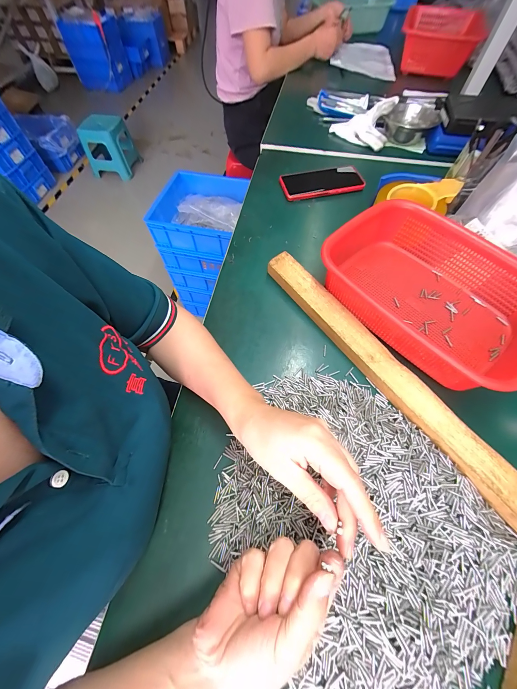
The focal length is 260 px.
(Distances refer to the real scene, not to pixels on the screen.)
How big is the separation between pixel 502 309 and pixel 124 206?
2.253m

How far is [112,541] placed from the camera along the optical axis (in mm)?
199

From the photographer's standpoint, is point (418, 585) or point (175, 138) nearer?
point (418, 585)

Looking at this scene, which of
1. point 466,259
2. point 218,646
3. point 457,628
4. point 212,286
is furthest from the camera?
point 212,286

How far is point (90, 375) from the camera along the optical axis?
0.667ft

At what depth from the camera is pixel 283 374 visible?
0.353m

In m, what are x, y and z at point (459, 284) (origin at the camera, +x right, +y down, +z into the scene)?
(0.319, -0.096, 0.412)

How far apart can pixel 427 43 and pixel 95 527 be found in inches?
48.57

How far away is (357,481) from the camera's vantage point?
182 mm

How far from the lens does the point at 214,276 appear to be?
0.984 metres

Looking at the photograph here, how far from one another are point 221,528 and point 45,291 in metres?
0.271

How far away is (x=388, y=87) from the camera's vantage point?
82.0 cm

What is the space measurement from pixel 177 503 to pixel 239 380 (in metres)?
0.153

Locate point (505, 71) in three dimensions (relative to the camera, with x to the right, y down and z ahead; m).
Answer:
(0.700, -0.772, 0.736)

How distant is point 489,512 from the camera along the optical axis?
10.72 inches

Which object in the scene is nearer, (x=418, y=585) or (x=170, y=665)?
(x=170, y=665)

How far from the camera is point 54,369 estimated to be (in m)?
0.179

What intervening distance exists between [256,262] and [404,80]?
866mm

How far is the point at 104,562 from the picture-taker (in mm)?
192

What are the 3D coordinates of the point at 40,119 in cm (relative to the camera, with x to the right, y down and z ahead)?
(-154.0, -158.8, 184.0)

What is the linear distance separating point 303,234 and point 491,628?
54.0cm

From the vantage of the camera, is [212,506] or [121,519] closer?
[121,519]

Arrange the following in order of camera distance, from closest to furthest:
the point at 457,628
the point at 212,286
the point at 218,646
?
the point at 218,646, the point at 457,628, the point at 212,286
